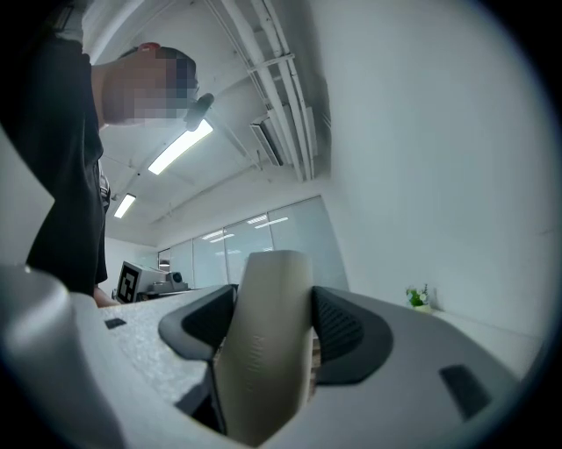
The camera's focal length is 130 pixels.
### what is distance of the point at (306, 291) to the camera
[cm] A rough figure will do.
9 cm

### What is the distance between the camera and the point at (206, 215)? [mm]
3320 mm

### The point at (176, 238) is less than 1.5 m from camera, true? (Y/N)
N

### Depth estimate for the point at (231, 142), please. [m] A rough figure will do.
2.18 m

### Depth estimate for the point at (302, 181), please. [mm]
2706 mm

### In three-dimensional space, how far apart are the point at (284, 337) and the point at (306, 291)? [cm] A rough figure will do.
3 cm

